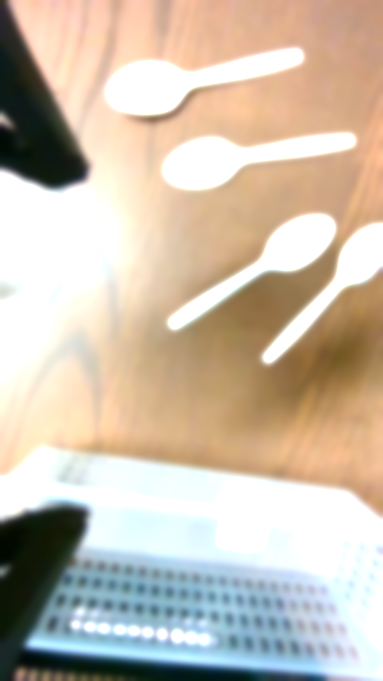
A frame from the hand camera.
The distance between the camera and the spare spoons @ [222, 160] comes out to 11.8 inches.
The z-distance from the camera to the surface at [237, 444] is 13.5 inches.
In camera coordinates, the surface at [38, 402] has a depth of 12.7 inches.
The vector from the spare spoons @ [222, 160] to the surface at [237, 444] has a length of 10.4 inches.
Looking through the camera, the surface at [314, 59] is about 11.7 inches away.
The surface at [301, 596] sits 13.4 inches from the camera.
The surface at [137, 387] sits 12.9 inches from the camera.
